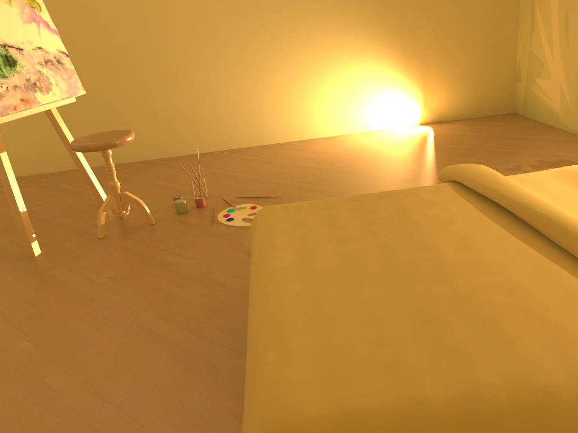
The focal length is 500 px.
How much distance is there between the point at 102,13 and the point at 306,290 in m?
3.77

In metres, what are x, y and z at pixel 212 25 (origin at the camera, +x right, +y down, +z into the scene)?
(-0.64, -1.60, 4.18)

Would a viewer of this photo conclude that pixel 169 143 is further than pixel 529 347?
Yes

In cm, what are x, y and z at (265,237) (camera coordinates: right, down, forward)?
(-7, 6, 155)

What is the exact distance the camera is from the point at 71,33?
13.6 ft

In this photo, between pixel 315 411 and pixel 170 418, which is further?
pixel 170 418

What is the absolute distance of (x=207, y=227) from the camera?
9.30 ft

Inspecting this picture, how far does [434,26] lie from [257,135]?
179 cm

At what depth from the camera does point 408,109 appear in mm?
4534

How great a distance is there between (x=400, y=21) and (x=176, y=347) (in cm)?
353

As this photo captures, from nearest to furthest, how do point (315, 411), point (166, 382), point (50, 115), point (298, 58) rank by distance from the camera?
point (315, 411) → point (166, 382) → point (50, 115) → point (298, 58)

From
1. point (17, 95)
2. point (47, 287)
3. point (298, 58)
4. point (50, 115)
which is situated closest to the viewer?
point (47, 287)

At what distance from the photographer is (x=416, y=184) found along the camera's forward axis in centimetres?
309

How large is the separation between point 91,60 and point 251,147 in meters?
1.53

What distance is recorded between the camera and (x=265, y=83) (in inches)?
172

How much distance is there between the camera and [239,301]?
2031 mm

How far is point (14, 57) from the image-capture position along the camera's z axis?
2819 mm

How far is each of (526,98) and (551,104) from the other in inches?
15.8

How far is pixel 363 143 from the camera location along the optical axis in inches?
165

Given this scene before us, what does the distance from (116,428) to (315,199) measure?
1883mm

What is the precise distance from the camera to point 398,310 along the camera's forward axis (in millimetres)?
1087

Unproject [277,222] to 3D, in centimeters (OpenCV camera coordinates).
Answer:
(-4, 2, 164)
